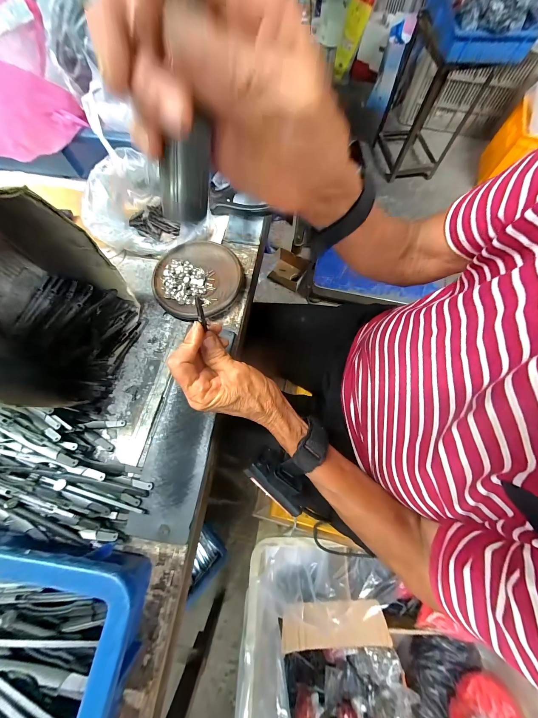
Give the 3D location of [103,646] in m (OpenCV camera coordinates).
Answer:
(-0.102, 0.177, 0.152)

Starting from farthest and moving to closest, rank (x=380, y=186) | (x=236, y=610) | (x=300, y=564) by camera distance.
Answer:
(x=380, y=186) → (x=236, y=610) → (x=300, y=564)

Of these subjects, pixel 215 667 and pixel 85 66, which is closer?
pixel 85 66

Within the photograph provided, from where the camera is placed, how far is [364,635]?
54.2cm

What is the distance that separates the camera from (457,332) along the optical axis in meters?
0.209

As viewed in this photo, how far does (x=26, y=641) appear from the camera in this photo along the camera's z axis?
159mm

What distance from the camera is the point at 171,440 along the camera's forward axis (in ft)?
0.824

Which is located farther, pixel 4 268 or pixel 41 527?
pixel 4 268

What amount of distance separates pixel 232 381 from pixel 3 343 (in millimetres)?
233

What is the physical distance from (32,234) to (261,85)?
10.23 inches

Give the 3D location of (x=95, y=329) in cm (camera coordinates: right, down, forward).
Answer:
(-19.8, -3.3, 28.2)

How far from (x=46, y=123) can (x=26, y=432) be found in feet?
1.178

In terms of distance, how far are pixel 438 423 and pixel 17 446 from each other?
376mm

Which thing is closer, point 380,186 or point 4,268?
point 4,268

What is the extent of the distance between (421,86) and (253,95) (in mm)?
2077

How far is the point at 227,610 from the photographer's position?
70.2cm

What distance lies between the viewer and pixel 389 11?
4.682 ft

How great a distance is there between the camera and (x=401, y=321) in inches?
10.99

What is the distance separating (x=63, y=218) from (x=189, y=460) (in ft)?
0.770

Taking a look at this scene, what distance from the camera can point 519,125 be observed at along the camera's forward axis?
104.9 cm

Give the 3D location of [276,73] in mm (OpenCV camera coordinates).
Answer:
(3, -114, 99)

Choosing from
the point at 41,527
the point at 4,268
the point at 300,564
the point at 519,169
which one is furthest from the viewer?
the point at 300,564

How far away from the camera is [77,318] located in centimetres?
27.6
